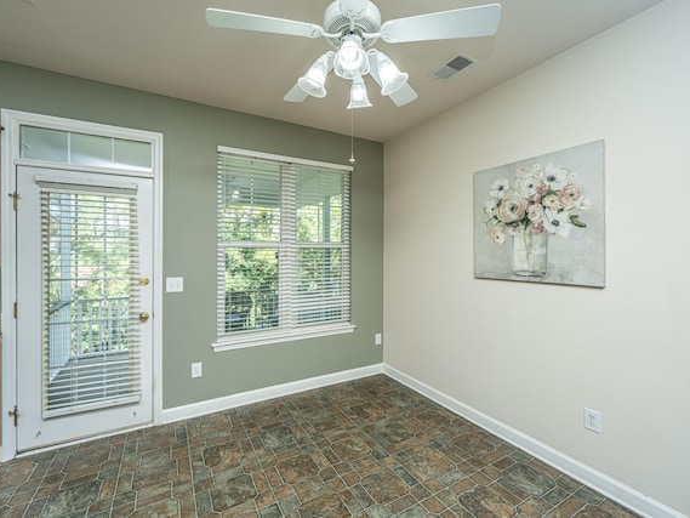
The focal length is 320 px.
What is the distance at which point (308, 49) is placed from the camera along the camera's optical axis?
6.64ft

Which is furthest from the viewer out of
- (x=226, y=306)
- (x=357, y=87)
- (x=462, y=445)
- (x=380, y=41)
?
(x=226, y=306)

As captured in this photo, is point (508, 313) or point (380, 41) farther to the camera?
point (508, 313)

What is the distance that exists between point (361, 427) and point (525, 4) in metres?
2.94

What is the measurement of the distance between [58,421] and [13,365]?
20.0 inches

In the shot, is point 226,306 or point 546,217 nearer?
point 546,217

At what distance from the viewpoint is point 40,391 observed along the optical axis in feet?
7.36

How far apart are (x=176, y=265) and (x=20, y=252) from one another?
969 mm

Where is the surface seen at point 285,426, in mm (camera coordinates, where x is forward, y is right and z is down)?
(2581, -488, 1362)

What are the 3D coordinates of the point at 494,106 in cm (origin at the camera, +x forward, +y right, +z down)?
(249, 116, -119)

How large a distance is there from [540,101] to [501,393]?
2149 mm

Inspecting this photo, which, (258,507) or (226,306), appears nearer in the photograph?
(258,507)

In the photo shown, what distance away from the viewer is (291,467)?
2092mm

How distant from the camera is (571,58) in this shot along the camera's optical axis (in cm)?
202

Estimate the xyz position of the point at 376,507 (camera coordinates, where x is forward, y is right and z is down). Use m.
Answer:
(1.77, 0.17, 1.38)

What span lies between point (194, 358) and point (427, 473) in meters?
2.03

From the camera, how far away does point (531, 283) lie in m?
2.28

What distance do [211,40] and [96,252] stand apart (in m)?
1.74

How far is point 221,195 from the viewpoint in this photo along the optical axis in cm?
287

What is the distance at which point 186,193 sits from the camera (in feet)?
8.89

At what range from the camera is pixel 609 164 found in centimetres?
187

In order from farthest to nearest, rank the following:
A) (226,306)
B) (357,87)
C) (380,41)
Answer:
1. (226,306)
2. (380,41)
3. (357,87)

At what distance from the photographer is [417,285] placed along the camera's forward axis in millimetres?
3284
